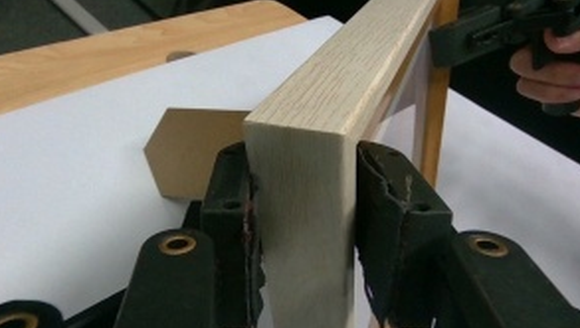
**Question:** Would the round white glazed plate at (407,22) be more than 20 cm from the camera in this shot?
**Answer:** I don't see a round white glazed plate.

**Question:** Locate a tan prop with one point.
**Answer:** (189,153)

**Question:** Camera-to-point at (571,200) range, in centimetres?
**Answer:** 45.4 cm

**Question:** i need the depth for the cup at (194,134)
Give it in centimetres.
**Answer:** This photo doesn't show any cup.

